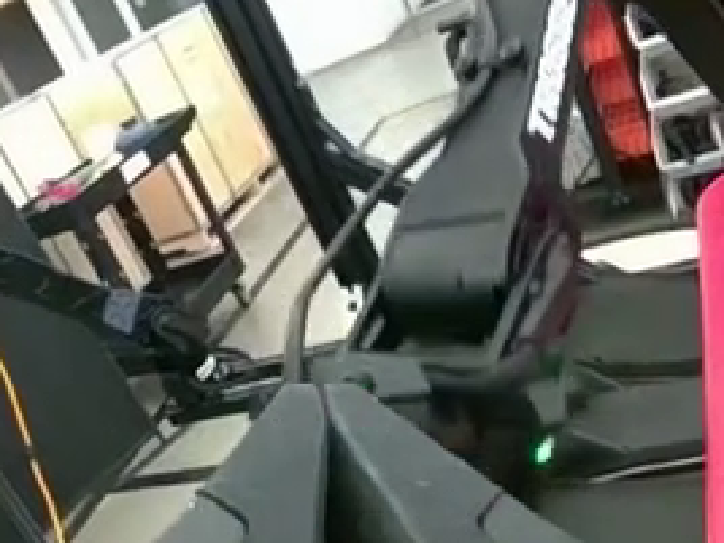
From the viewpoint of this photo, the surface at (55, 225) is 2970 millimeters away.
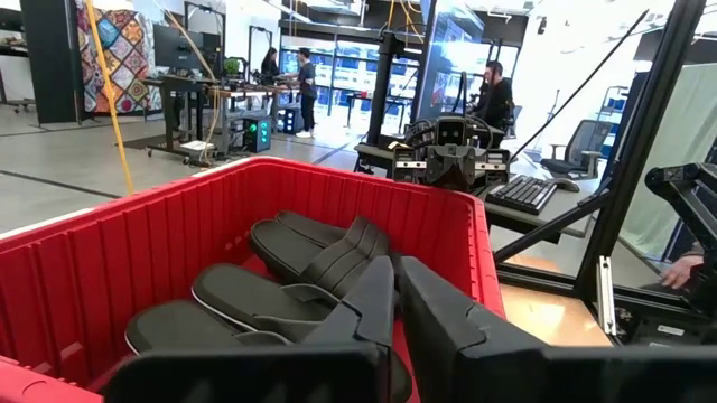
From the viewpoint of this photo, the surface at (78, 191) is 3075 millimeters away.
